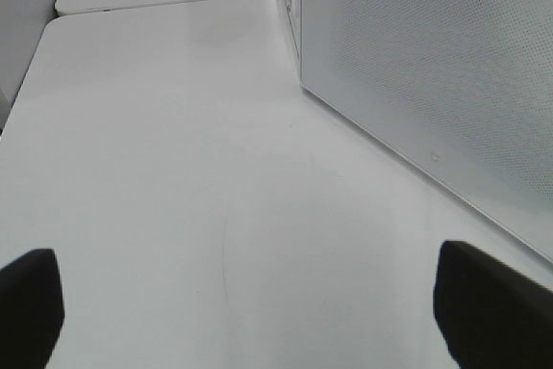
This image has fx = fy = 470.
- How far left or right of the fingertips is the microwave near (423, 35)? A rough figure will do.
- Right 0.14 meters
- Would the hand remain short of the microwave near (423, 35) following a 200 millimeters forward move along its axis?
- Yes
